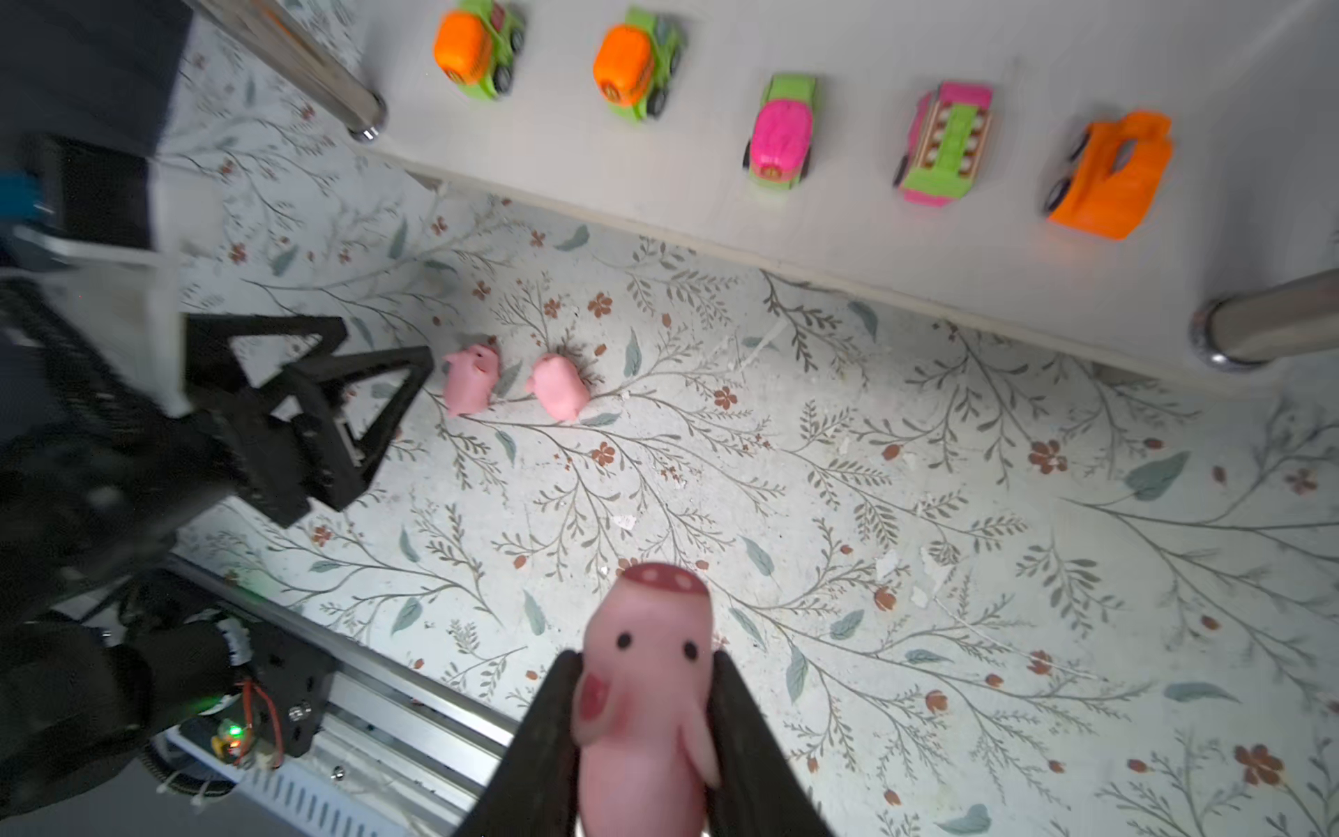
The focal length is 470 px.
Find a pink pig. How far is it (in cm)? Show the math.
Location: (644, 687)
Edge pixels: (574, 704), (707, 698)
Span in the image = sqrt((707 - 574)^2 + (704 - 698)^2) = 133 px
Physical span: about 2.2 cm
Distance = focal length * physical span / span in the image = 470 * 2.2 / 133 = 7.8 cm
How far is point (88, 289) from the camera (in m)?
0.172
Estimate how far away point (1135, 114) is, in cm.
18.7
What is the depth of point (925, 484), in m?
0.272
